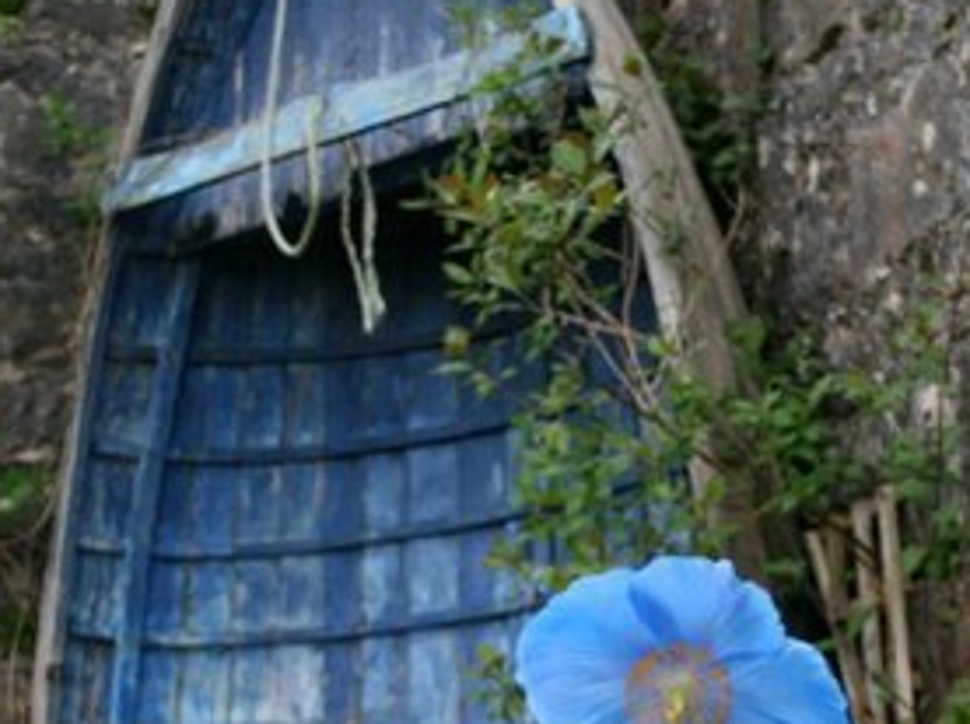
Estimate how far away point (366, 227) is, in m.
4.352
